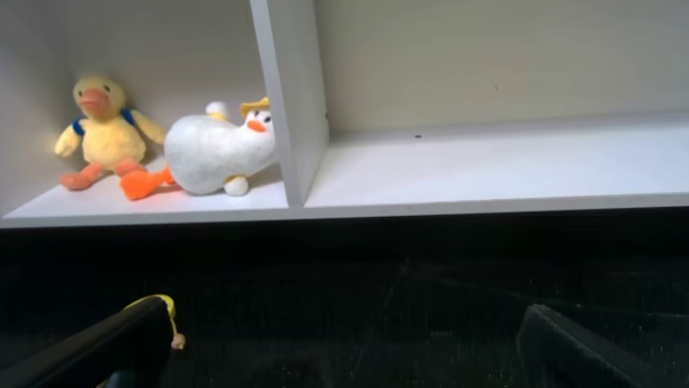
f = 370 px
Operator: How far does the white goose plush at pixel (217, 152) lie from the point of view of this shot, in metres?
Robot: 0.339m from the camera.
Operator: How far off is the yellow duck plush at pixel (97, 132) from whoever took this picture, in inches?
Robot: That's 16.3in.
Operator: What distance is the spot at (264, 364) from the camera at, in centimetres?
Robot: Somewhere near 29.1cm.
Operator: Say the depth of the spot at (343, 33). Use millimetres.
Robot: It's about 419mm away.
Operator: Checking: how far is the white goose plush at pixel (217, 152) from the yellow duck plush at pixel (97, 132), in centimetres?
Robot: Straight line: 18.1cm.
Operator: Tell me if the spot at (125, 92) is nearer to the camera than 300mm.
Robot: No
